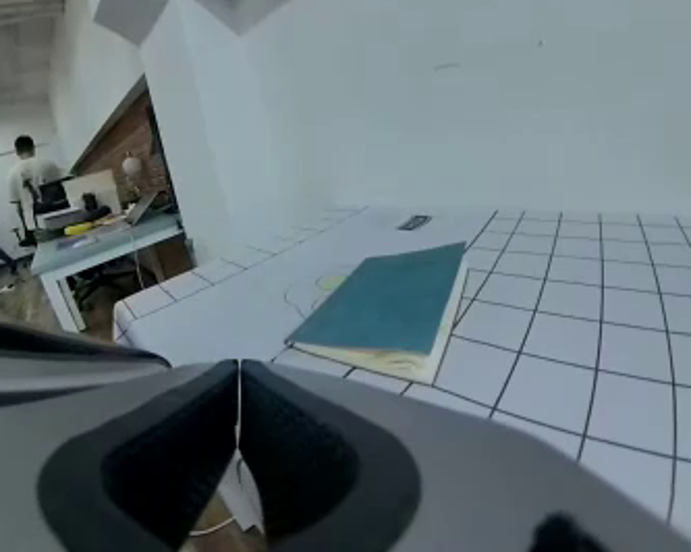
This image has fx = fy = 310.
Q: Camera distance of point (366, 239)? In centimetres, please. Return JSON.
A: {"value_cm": 59.2}
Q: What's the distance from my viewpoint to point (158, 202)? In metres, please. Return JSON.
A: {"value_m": 1.346}
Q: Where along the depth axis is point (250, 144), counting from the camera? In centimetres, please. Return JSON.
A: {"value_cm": 85.2}
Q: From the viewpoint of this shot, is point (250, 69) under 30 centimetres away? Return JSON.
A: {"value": false}
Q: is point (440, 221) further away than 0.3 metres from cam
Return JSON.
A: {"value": true}
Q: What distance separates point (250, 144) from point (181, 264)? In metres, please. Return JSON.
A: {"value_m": 1.265}
